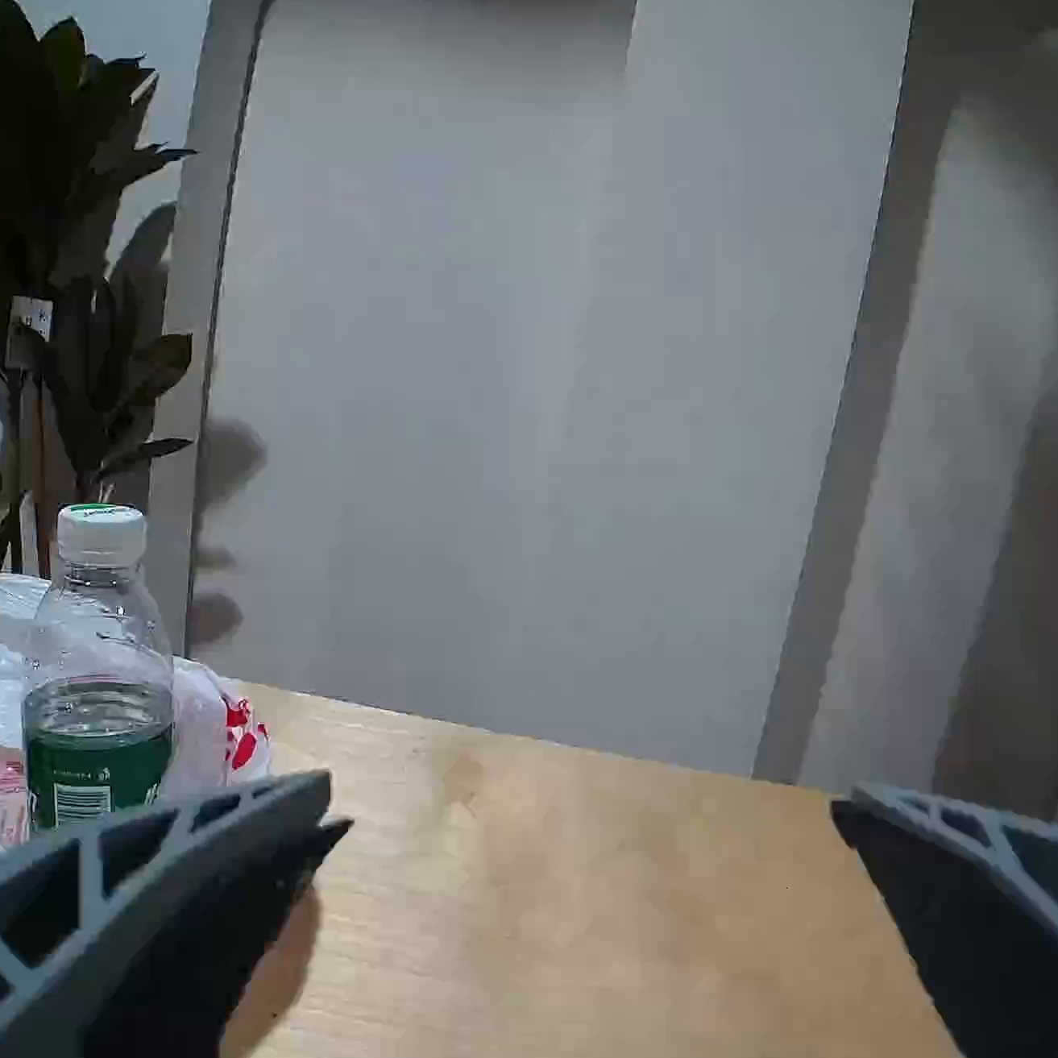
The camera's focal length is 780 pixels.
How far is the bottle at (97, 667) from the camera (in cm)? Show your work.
True size ~ 5.6 cm
Endpoints: (27, 667), (172, 667)
Size in pixels = 172 - 27 = 145 px
Distance = focal length * true size / size in pixels = 780 * 5.6 / 145 = 30.1 cm
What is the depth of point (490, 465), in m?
1.680
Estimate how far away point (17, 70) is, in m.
1.062
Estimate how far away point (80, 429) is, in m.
1.393
